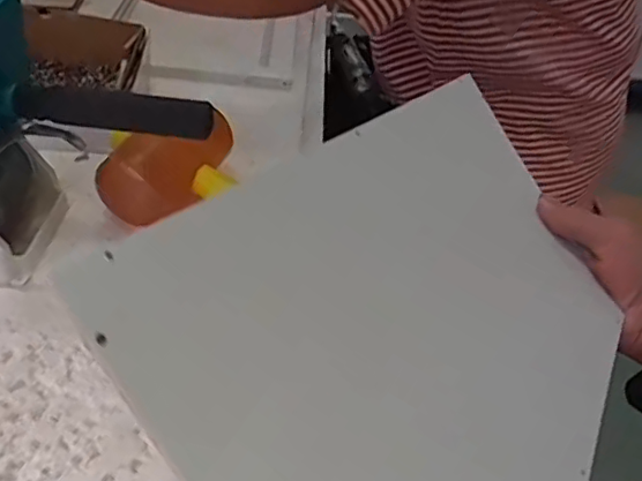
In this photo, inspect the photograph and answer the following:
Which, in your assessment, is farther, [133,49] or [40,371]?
[133,49]

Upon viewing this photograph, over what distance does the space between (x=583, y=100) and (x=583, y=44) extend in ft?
0.240

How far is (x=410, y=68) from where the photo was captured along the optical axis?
78.6 cm

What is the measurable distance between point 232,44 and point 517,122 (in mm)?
369

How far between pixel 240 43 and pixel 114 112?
456 mm

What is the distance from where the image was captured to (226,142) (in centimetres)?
58.8

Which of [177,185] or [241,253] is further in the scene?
[177,185]

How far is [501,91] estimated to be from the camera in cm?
77.0

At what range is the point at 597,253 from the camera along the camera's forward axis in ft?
1.486

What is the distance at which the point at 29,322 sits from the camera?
44.6cm

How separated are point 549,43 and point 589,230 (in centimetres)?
35.2

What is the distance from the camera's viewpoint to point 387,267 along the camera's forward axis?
1.527 ft

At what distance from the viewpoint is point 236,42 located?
0.857m

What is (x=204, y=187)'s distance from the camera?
0.542m

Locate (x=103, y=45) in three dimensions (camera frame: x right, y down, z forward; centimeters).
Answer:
(-23.9, -21.2, 72.9)

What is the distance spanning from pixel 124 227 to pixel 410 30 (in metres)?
0.398

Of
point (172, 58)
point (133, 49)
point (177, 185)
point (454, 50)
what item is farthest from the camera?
point (172, 58)

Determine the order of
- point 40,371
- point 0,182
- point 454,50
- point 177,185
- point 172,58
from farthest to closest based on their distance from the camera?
point 172,58 → point 454,50 → point 177,185 → point 0,182 → point 40,371

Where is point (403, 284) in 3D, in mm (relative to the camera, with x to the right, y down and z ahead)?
(58, 31, 466)

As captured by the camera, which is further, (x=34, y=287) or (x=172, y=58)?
(x=172, y=58)

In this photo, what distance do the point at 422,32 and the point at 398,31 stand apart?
29 mm

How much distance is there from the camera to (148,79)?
0.746 meters

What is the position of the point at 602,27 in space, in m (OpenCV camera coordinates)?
(0.297, -0.225, 0.726)
